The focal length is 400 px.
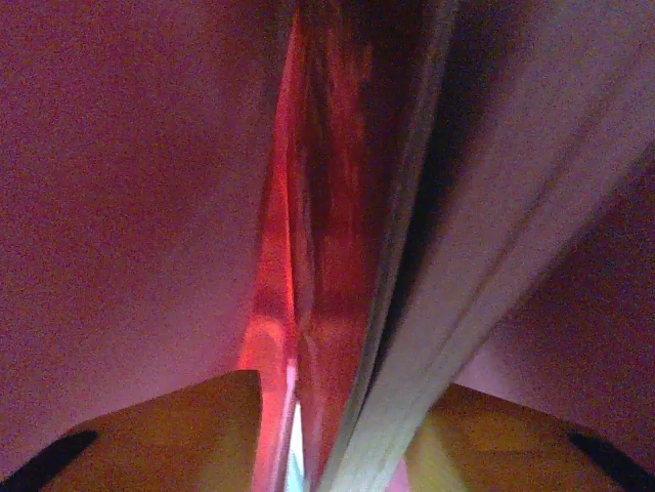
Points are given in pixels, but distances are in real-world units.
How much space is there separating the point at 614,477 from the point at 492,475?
0.016 meters

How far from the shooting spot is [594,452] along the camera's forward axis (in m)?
0.059

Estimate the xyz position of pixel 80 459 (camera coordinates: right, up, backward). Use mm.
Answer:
(-35, -31, -57)

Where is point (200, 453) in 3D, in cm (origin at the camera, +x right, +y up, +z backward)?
(-1.9, -3.1, -6.0)

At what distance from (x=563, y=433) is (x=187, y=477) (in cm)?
5.8

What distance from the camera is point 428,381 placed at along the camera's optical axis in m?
0.071

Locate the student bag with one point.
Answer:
[124, 186]

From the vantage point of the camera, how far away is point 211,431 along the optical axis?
0.215 feet

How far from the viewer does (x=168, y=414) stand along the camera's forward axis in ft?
0.234

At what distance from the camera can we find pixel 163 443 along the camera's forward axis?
0.062 meters

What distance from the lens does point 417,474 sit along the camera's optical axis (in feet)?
0.285

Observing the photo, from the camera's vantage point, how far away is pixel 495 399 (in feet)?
0.249

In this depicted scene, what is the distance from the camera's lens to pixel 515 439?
0.066 meters
